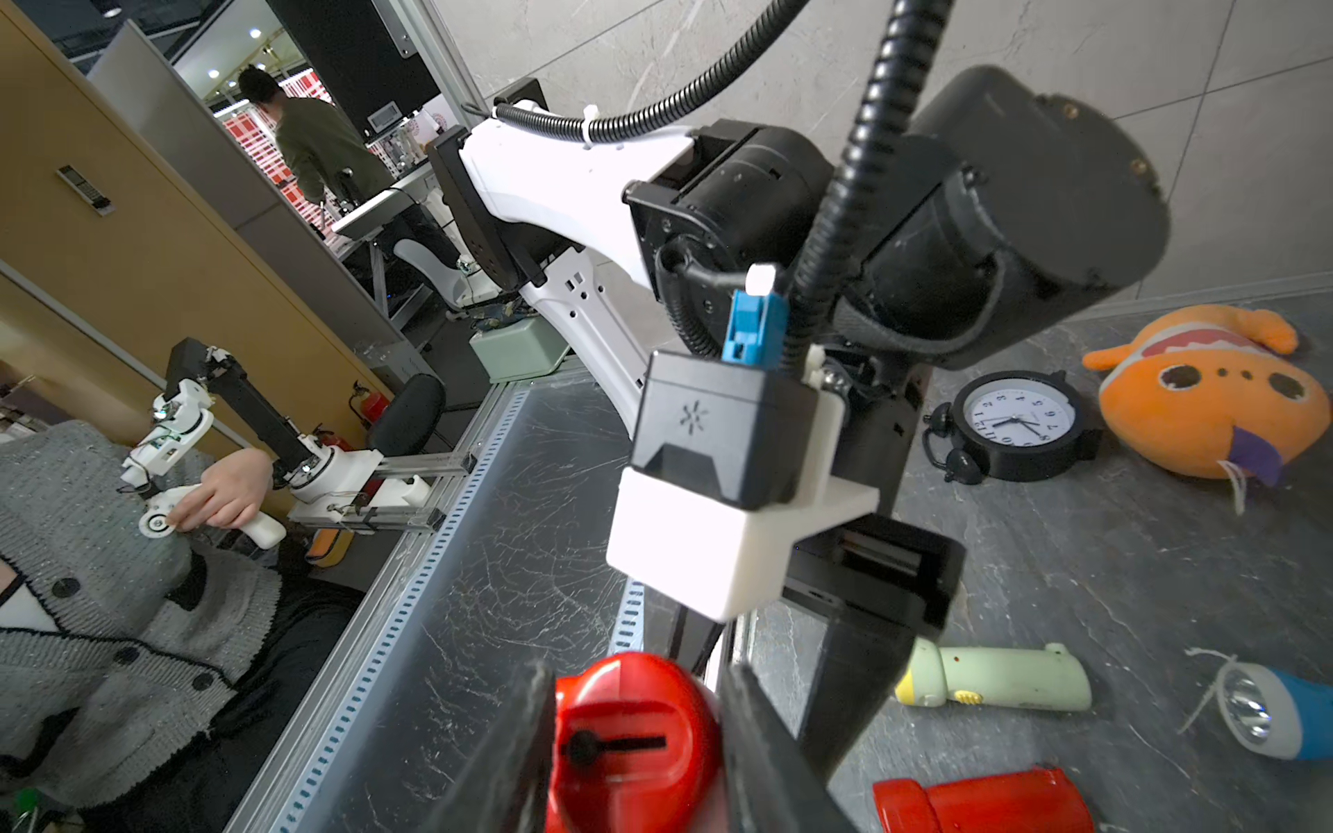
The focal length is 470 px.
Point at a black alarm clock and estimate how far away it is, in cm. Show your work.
Pixel: (1020, 426)
Opposite edges: (1008, 371), (1014, 481)
Apparent span = √((1014 - 1008)² + (481 - 371)²) = 110 px
True span ≈ 10.7 cm
Distance = focal length × true span / apparent span = 470 × 10.7 / 110 = 45.7 cm
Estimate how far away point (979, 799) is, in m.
0.306
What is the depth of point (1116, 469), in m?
0.423
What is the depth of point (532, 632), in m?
0.571
